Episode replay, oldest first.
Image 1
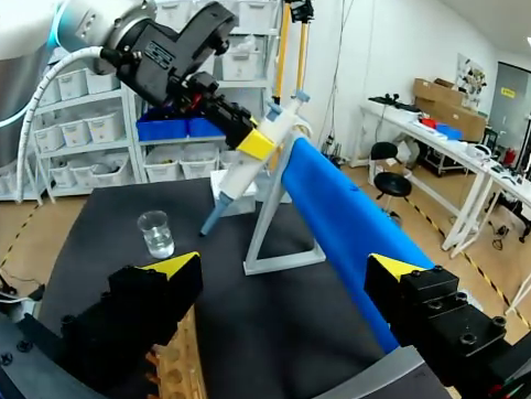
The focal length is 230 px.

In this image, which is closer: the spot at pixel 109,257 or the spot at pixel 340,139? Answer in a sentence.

Of the spot at pixel 340,139 and the spot at pixel 109,257, the one nearer the lens is the spot at pixel 109,257.

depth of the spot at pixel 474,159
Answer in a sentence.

As far as I can tell, the spot at pixel 474,159 is 1.07 meters from the camera.

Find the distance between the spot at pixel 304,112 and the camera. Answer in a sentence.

The spot at pixel 304,112 is at a depth of 2.39 meters.

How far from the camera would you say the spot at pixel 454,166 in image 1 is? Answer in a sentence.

Seen from the camera, the spot at pixel 454,166 in image 1 lies at a depth of 2.44 meters.

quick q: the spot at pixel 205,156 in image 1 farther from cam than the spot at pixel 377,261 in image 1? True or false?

True

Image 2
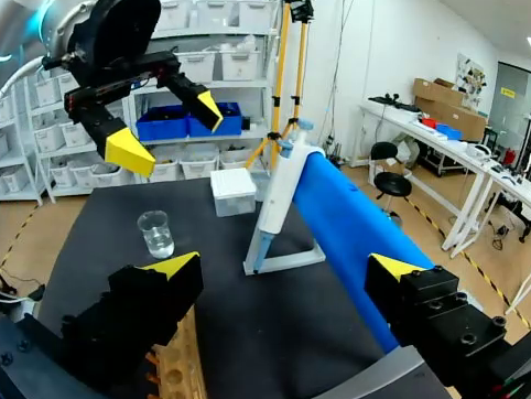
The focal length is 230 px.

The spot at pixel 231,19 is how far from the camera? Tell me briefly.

The spot at pixel 231,19 sits 1.36 meters from the camera.

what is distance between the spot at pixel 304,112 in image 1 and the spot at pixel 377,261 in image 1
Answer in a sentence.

Going straight from the spot at pixel 304,112 in image 1 to the spot at pixel 377,261 in image 1 covers 2.51 meters.

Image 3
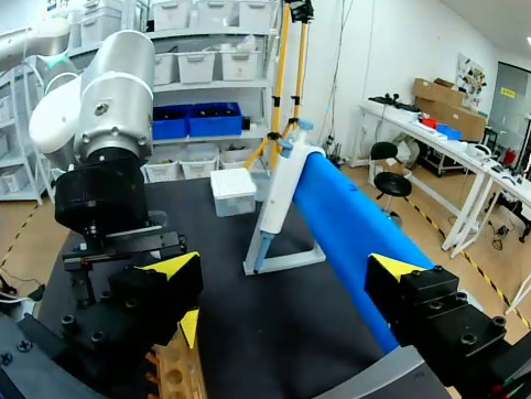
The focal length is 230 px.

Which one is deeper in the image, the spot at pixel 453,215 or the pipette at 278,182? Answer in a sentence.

Seen from the camera, of the pipette at 278,182 and the spot at pixel 453,215 the further one is the spot at pixel 453,215.

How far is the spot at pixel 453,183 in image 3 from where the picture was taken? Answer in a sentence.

The z-distance from the camera to the spot at pixel 453,183 in image 3 is 2.32 meters.

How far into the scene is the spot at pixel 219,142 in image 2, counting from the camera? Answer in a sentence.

Looking through the camera, the spot at pixel 219,142 in image 2 is about 2.21 meters away.

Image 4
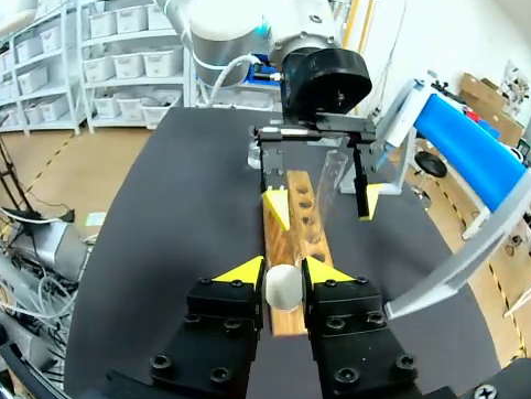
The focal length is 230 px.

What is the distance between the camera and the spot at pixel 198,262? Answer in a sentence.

The spot at pixel 198,262 appears at a camera distance of 0.34 meters.

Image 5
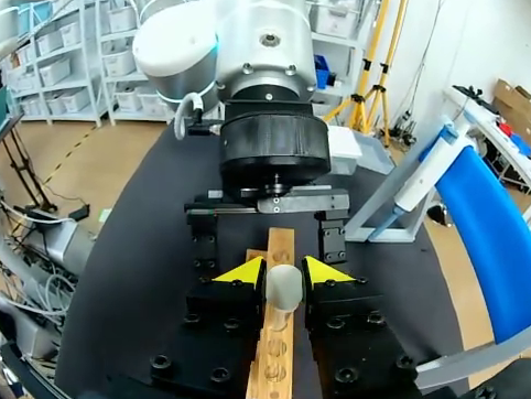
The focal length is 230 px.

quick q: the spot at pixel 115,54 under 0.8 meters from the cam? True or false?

False

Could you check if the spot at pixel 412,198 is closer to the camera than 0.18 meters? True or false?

False

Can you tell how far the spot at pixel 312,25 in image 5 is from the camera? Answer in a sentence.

From the lens, the spot at pixel 312,25 in image 5 is about 1.31 meters away.

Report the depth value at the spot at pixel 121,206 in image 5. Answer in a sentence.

The spot at pixel 121,206 in image 5 appears at a camera distance of 0.43 meters.

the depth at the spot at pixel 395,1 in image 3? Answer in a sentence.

Relative to the camera, the spot at pixel 395,1 in image 3 sits at a depth of 1.74 meters.

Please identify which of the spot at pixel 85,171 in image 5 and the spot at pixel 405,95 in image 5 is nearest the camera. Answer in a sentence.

From the camera's viewpoint, the closer of the spot at pixel 85,171 in image 5 and the spot at pixel 405,95 in image 5 is the spot at pixel 85,171 in image 5.

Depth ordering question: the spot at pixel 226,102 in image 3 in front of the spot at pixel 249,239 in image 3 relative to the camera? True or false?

False

